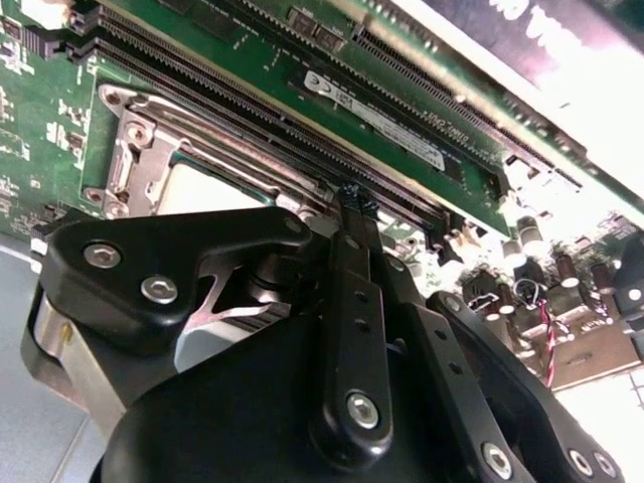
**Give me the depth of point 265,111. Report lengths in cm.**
Approx. 12.8 cm

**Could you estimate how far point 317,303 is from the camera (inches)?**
Approx. 3.8 in

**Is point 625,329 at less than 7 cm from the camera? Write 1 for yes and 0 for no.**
0

